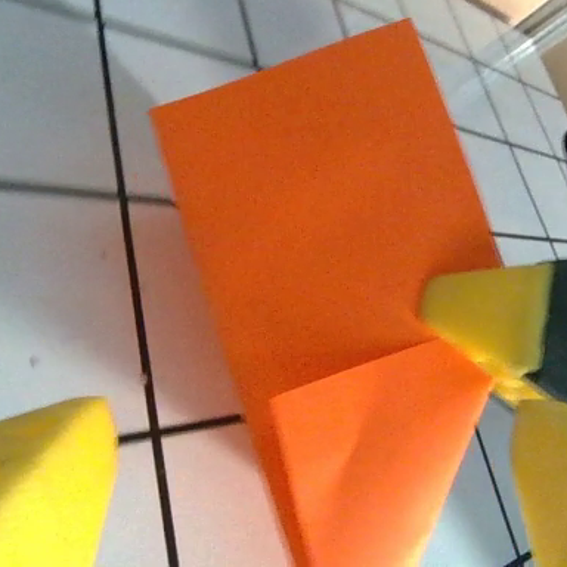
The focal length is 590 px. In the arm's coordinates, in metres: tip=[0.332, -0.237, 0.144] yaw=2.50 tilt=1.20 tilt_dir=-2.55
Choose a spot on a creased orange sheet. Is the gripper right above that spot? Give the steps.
Creased orange sheet: pixel (327, 191)
Where the gripper would land: (27, 521)
Gap right in the image ≈ 0.039 m
Gap up in the image ≈ 0.089 m
Image right, in the arm's axes = (cos(yaw), sin(yaw)) = (cos(2.50), sin(2.50)) = (-0.801, 0.598)
Image up, in the arm's axes = (-sin(yaw), cos(yaw)) = (-0.598, -0.801)
Move = gap right · image right + gap up · image up = 0.039 · (-0.801, 0.598) + 0.089 · (-0.598, -0.801) = (-0.084, -0.048) m
New position = tip + move = (0.332, -0.237) + (-0.084, -0.048) = (0.248, -0.285) m
Length of the move = √((-0.084)² + (-0.048)²) = 0.097 m
Lined up (within 0.02 m)? 0.097 ≥ 0.02, so no
